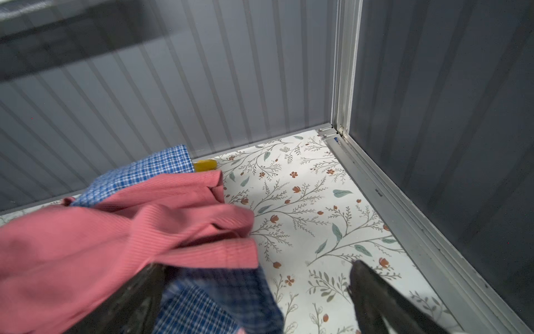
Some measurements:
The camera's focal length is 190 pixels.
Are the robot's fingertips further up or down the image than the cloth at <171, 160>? Down.
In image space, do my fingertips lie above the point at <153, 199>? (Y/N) N.
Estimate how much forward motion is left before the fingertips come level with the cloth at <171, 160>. About 14.9 cm.
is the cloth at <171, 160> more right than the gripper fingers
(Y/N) N.
